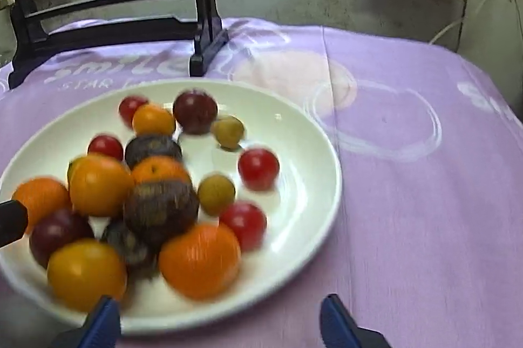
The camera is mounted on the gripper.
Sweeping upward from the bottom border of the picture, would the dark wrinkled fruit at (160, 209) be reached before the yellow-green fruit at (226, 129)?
yes
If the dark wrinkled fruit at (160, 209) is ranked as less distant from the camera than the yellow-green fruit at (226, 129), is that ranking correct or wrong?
correct
